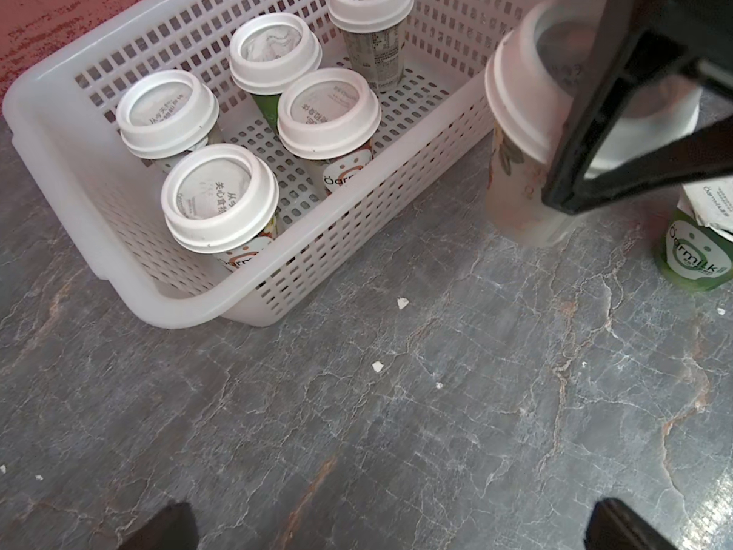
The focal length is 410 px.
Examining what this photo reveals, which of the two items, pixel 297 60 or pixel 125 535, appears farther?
pixel 297 60

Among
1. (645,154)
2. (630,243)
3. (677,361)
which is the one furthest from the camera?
(630,243)

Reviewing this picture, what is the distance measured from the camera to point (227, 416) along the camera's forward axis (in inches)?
11.02

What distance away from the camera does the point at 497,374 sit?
26.4 centimetres

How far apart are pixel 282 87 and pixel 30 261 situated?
10.37 inches

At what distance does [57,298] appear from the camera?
0.35 meters

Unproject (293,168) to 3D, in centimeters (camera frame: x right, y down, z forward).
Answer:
(-6.3, -8.8, 37.1)

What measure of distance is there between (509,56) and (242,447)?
25.3 cm

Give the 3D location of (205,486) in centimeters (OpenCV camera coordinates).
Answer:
(-10.1, 12.5, 26.0)

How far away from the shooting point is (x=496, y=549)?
0.716 ft

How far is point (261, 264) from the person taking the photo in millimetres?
202

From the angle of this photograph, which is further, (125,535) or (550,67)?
(125,535)

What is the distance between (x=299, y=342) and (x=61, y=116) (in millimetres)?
238

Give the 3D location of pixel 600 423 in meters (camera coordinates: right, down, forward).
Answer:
(0.145, 0.086, 0.240)

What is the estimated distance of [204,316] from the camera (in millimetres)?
195

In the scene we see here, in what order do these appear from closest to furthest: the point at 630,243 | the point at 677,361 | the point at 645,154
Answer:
the point at 645,154, the point at 677,361, the point at 630,243

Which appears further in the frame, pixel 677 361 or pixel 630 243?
pixel 630 243

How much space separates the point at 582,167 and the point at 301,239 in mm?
129

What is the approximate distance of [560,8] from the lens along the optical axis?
14.3 cm

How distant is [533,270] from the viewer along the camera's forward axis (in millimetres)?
295

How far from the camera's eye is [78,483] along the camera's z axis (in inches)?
10.79

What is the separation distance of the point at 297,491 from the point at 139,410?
12.8 centimetres

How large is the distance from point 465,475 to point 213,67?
378 millimetres
